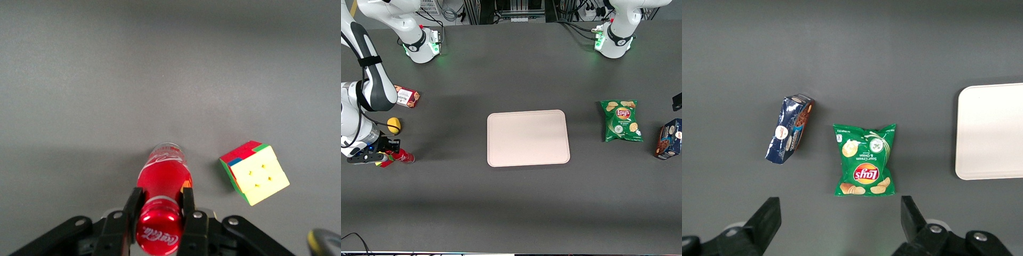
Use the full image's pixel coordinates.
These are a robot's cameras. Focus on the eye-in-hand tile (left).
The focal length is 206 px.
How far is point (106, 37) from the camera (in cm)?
28.0
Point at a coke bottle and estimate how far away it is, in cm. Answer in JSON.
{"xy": [162, 192], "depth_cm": 14.1}
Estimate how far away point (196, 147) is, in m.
0.296
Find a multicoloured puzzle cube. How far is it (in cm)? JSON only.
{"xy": [254, 171], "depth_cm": 24.7}
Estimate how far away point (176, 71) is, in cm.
28.7
